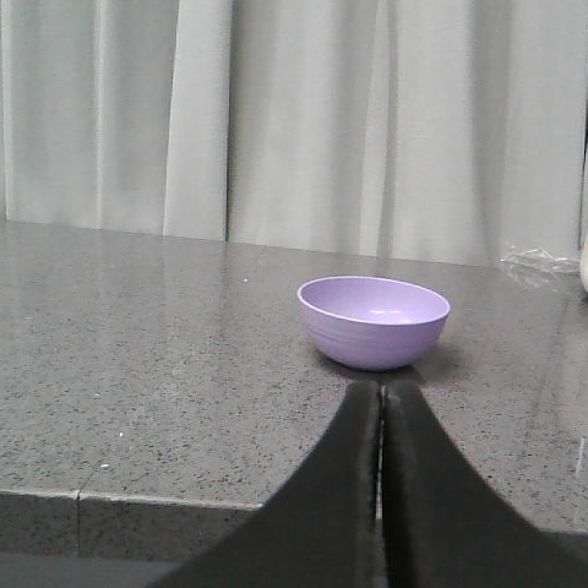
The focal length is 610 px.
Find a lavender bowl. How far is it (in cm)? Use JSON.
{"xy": [357, 324], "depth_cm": 46.8}
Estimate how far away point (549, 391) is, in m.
0.522
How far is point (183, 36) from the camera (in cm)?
87.1
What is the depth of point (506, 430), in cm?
44.6
